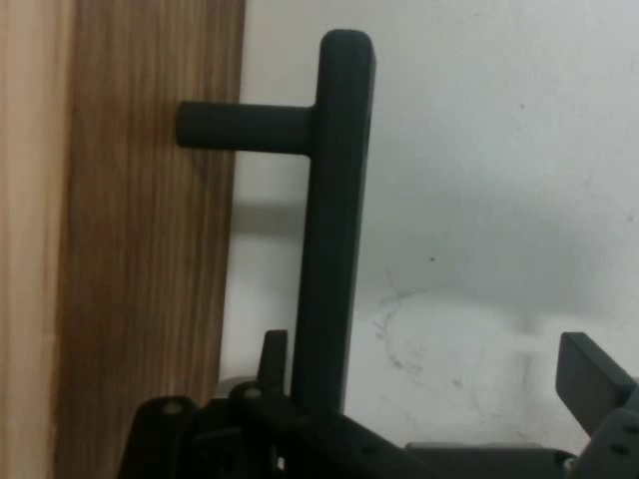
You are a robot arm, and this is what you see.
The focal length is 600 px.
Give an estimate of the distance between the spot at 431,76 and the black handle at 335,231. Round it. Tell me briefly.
The distance is about 0.11 meters.
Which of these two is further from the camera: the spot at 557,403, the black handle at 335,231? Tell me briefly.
The spot at 557,403 lies farther out.
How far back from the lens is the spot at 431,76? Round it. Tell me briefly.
I'd say 0.23 meters.
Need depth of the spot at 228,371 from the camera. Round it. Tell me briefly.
It's roughly 0.25 meters from the lens.
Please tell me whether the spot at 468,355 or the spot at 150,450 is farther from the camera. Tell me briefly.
The farther one is the spot at 468,355.
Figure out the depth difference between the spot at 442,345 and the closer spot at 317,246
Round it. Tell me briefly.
That's about 0.08 meters.
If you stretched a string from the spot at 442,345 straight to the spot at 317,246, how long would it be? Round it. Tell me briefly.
Somewhere around 0.10 meters.
